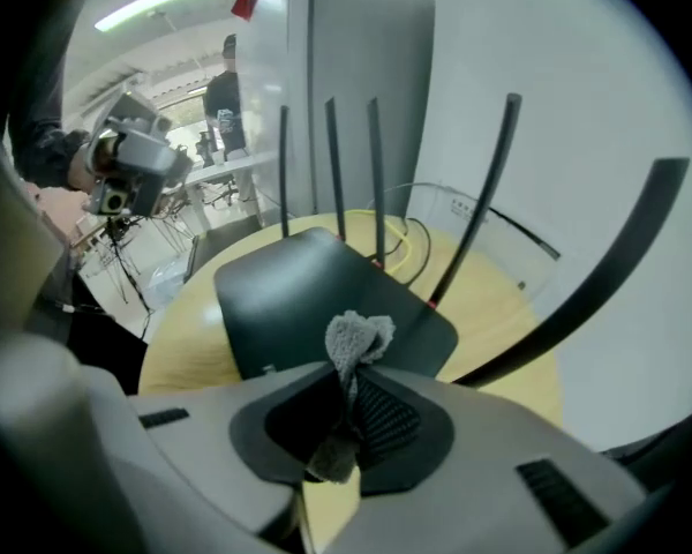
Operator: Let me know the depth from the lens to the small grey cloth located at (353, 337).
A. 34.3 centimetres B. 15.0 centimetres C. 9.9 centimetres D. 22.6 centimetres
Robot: C
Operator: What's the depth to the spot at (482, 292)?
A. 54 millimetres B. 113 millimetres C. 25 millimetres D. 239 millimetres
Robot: D
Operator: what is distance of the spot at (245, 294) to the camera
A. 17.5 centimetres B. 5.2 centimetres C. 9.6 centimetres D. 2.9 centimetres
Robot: A
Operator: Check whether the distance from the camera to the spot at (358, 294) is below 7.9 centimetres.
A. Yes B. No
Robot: B
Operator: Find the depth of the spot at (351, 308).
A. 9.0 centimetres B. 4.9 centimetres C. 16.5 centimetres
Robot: C
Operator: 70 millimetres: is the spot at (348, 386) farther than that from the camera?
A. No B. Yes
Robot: B
